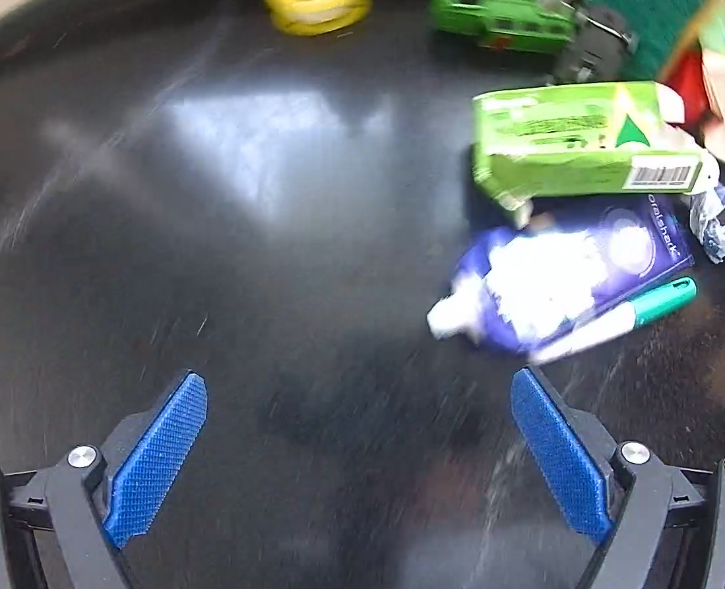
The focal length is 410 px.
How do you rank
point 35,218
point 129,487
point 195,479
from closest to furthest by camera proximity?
point 129,487
point 195,479
point 35,218

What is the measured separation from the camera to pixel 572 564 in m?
0.141

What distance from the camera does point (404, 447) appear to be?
15.8 cm

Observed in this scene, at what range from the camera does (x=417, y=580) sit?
14.6cm

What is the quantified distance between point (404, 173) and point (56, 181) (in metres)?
0.213

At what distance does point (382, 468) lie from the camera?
0.157 m

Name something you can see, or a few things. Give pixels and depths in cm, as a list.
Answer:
- purple packet (563, 274): 14.8 cm
- torn green carton (578, 140): 14.1 cm
- green toy (498, 20): 16.4 cm
- green-capped marker (624, 318): 14.7 cm

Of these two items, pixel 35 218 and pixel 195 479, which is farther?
pixel 35 218

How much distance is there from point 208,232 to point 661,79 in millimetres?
244

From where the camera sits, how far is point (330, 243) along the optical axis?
17.4cm

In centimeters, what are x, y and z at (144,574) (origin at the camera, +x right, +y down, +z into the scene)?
(-11.1, 15.1, 15.1)

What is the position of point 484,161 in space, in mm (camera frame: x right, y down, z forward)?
(47, -50, 144)

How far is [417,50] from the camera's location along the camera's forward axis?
7.53 inches

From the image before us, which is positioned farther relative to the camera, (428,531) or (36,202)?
(36,202)

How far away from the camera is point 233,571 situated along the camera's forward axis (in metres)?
0.150

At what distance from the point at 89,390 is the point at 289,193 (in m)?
0.145

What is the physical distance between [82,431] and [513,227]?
9.29 inches

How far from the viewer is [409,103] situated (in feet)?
0.608
